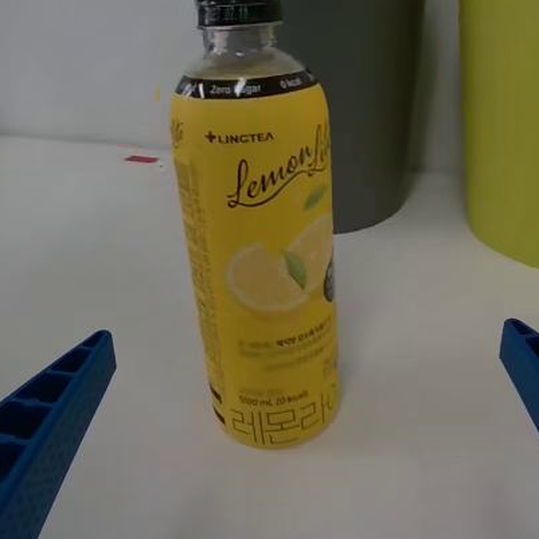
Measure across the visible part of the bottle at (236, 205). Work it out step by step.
True size ≈ 5.8 cm
Edges: (181, 210), (331, 198)
Apparent size = √((331 - 181)² + (210 - 198)²) = 150 px
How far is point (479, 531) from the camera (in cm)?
19.9
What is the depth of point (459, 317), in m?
0.324
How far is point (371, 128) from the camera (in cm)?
41.0
